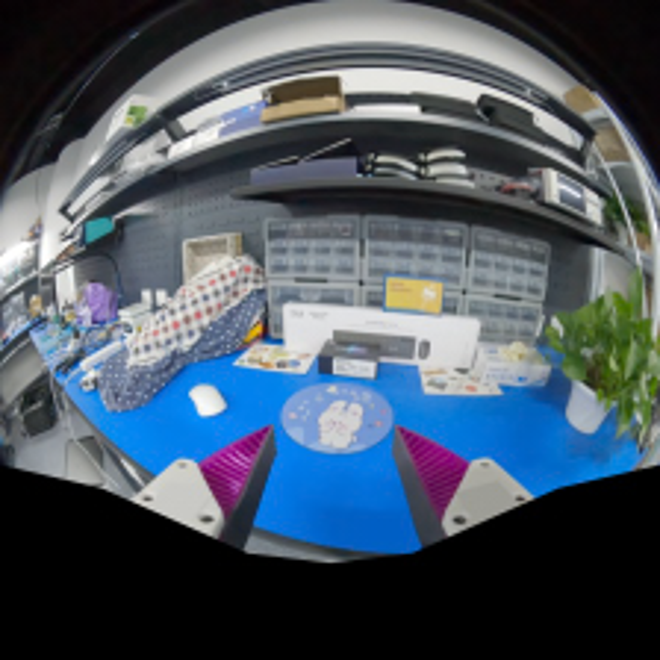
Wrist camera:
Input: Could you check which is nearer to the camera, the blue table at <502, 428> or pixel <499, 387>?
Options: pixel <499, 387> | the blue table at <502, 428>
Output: the blue table at <502, 428>
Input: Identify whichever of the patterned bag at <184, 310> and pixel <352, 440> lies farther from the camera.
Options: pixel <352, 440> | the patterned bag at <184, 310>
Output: the patterned bag at <184, 310>
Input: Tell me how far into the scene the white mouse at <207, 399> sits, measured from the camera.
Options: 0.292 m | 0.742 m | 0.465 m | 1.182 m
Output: 0.465 m
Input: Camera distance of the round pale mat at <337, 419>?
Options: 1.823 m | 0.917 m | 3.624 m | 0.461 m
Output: 0.461 m
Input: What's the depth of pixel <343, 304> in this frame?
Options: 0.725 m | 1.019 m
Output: 0.725 m
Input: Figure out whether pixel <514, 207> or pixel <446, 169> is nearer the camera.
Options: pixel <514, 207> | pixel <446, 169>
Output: pixel <514, 207>
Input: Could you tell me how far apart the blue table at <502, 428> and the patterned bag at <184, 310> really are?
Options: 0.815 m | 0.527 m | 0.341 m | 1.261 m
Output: 0.815 m
